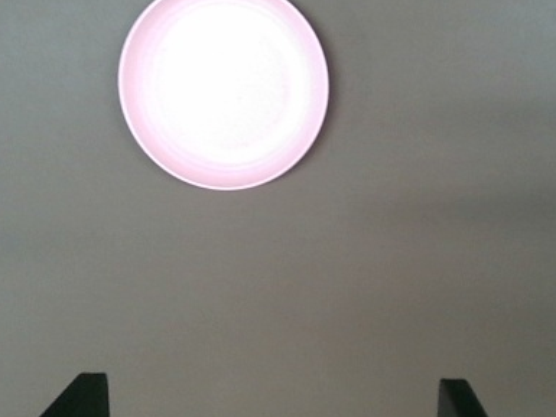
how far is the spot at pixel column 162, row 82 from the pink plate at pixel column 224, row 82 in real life 0.061 metres
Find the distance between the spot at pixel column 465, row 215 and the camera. 0.567 metres
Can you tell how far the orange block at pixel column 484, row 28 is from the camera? orange block not found
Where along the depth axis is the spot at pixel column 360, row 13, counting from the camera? 0.528 metres
